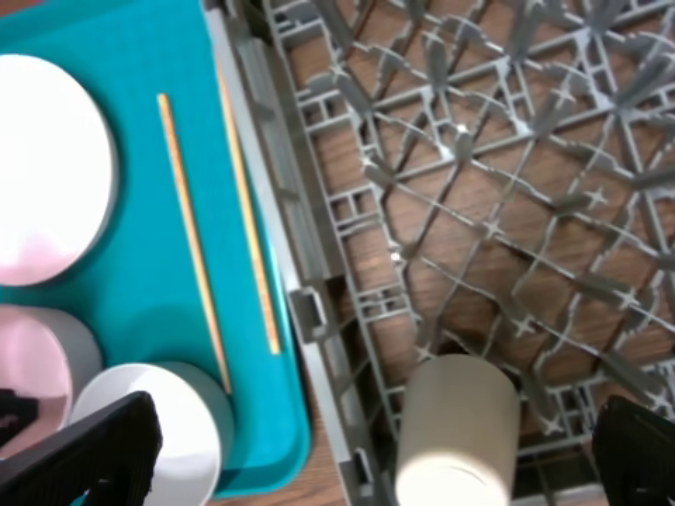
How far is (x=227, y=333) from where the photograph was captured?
36.6 cm

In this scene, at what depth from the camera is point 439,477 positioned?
21.7 centimetres

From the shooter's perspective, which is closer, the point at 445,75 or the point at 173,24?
the point at 445,75

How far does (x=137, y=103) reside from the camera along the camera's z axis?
1.243 feet

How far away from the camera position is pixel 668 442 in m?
0.07

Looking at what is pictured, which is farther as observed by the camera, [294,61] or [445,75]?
[294,61]

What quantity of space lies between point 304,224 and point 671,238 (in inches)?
9.17

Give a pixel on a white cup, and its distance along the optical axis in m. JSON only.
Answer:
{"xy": [456, 420], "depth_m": 0.230}

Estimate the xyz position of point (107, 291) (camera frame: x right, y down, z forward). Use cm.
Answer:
(-19.0, 3.2, 39.3)

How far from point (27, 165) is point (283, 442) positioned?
0.32 meters

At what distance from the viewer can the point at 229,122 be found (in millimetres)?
355

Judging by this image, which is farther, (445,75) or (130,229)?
(130,229)

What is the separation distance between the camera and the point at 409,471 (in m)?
0.22

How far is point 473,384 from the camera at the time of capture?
0.26 m

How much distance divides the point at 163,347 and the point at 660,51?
0.41 meters

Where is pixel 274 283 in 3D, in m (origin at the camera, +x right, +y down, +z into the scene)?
(-0.047, 0.023, 0.352)

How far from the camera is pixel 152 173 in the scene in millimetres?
378
